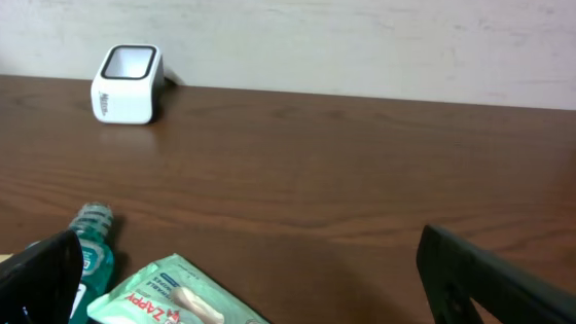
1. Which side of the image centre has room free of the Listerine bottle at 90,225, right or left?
Right
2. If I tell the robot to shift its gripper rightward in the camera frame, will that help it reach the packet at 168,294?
No
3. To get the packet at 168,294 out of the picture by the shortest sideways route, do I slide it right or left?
Left
